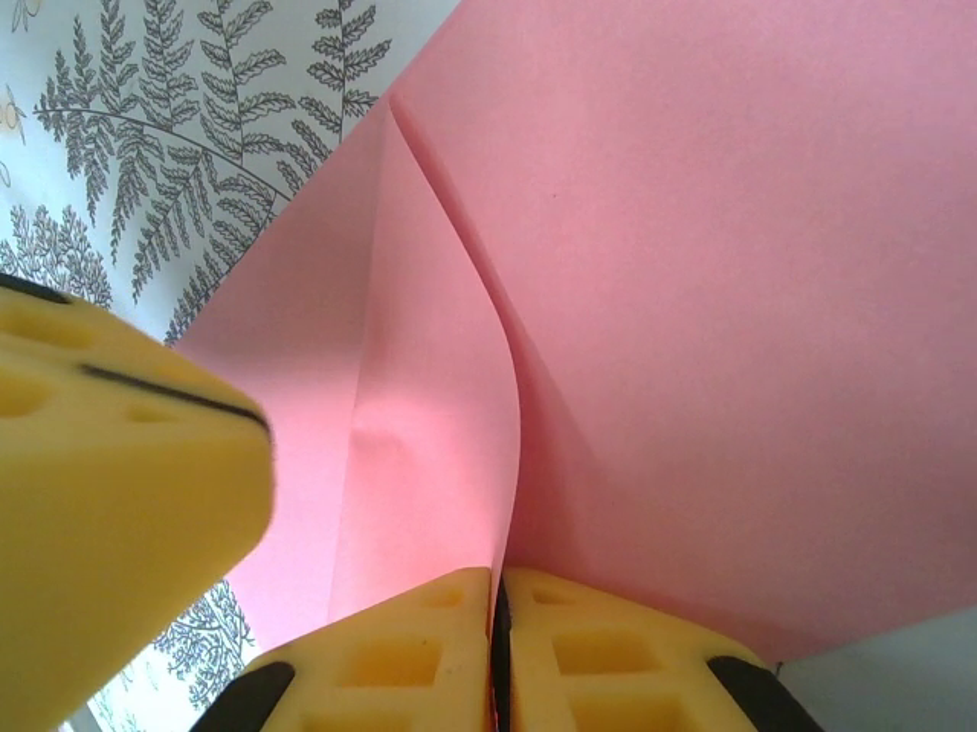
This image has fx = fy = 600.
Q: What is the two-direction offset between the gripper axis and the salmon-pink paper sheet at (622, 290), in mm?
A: right 15 millimetres; up 48 millimetres
